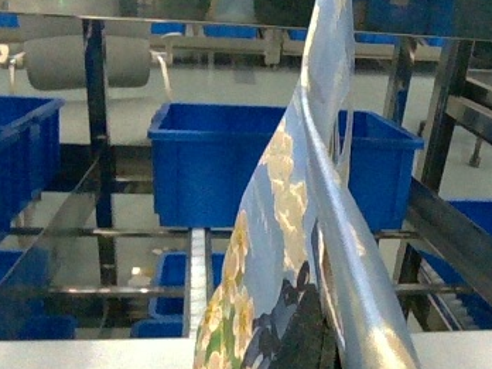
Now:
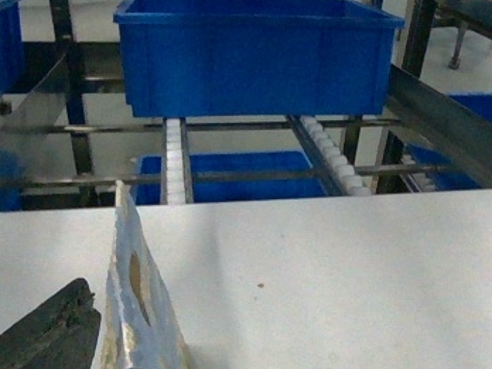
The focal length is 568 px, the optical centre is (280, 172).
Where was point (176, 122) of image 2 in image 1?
[200, 232]
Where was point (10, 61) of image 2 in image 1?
[47, 164]
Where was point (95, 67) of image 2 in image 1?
[125, 168]
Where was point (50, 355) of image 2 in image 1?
on the gripper
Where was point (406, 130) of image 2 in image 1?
[425, 245]
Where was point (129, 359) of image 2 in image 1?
out of view
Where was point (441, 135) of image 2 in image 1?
[460, 254]
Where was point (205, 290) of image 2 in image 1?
out of view
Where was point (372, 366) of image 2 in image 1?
out of view
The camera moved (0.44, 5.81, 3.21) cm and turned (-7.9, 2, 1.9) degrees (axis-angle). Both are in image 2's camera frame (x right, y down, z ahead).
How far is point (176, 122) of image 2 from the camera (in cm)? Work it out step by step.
Match in image 1: (200, 232)
Lens distortion: small
Corrected for the turn = (200, 232) rotated by (7.9, -2, -1.9) degrees = (181, 157)
Disparity in y = 157 − 122 = 35 px
Pixels from centre = 157 − 172 = -15 px
Depth = (focal length × move down − pixels from centre × move ahead) / disparity = (568 × 5.81 − (-15) × 3.21) / 35 = (3300.08 − (-48.15)) / 35 = 3348.23 / 35 = 95.7 cm
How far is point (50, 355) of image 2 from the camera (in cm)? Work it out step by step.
Match in image 1: it moves with the camera, so can't triangulate
Estimated depth ≈ 8.3 cm
